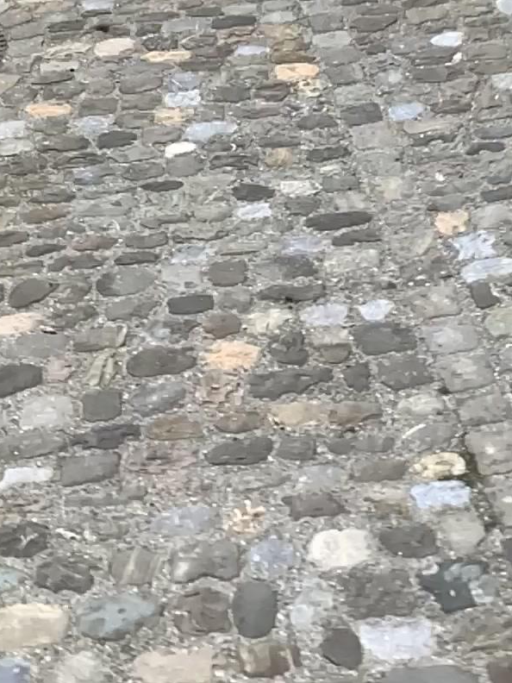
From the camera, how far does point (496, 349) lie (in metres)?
2.25

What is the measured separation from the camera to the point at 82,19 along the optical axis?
347cm

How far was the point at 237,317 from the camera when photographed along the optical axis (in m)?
2.38

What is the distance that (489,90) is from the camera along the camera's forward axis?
296 centimetres

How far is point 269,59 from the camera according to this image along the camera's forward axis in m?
3.19

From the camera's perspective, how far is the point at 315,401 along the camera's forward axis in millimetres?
2187

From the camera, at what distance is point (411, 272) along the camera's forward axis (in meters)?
2.45

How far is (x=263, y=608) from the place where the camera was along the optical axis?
6.10ft

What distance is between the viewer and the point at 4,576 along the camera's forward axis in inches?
76.2
